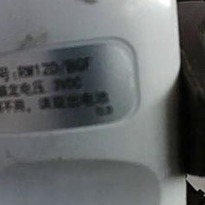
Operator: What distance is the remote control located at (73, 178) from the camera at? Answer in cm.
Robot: 5.5 cm
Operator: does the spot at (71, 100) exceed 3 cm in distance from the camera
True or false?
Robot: true
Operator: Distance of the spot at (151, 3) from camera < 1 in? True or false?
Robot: false
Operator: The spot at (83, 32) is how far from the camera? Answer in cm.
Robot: 4.7 cm
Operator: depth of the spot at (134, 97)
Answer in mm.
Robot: 50 mm
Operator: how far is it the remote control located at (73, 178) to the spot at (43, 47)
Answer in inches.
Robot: 1.0 in
